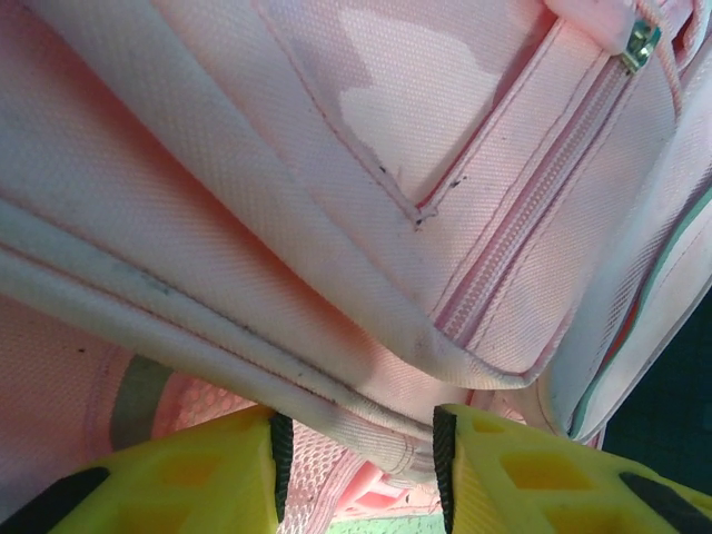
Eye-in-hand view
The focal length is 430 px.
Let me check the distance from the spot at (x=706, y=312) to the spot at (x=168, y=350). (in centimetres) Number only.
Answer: 66.0
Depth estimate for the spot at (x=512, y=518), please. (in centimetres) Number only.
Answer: 5.3
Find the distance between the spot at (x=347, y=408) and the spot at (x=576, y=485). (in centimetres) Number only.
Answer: 4.3
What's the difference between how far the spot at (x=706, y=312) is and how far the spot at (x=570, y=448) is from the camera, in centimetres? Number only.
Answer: 46.3
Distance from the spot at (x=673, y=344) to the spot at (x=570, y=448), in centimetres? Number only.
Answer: 62.2
